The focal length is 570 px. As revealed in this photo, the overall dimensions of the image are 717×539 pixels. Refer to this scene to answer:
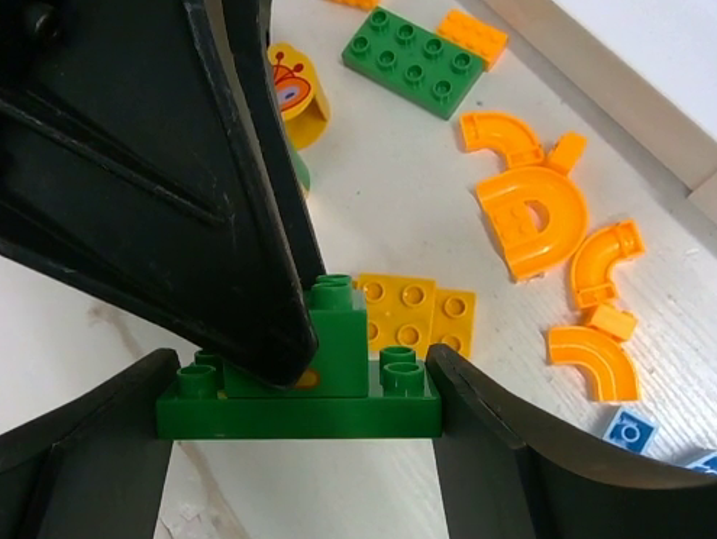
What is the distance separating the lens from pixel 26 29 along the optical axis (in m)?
0.098

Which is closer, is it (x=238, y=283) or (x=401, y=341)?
(x=238, y=283)

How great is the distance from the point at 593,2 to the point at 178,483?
0.983 feet

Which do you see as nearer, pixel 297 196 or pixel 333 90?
pixel 297 196

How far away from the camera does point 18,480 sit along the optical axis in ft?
0.221

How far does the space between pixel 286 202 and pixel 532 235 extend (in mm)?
142

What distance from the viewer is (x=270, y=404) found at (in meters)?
0.123

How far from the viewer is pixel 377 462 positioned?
0.252 meters

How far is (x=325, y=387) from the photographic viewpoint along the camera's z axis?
124mm

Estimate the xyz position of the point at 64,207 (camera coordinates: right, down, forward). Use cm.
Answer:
(-5.7, -1.2, 10.8)

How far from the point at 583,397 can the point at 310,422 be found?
162 mm

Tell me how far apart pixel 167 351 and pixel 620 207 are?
0.209 meters

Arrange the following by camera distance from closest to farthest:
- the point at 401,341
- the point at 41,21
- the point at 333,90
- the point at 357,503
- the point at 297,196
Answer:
1. the point at 41,21
2. the point at 297,196
3. the point at 401,341
4. the point at 357,503
5. the point at 333,90

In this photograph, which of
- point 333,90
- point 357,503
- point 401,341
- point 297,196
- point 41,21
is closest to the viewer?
point 41,21

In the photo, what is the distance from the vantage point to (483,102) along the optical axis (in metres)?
0.280

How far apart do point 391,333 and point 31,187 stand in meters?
0.147

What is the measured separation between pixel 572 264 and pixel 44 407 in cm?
26.6

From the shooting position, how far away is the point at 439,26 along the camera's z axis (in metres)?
0.283

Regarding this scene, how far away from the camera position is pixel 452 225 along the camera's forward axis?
27.0 centimetres

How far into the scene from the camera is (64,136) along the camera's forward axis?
101mm

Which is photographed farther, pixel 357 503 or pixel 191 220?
pixel 357 503

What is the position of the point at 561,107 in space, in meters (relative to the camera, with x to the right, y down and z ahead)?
(0.094, -0.075, 0.274)

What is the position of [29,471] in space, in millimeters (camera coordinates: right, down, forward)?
(-43, 26, 71)
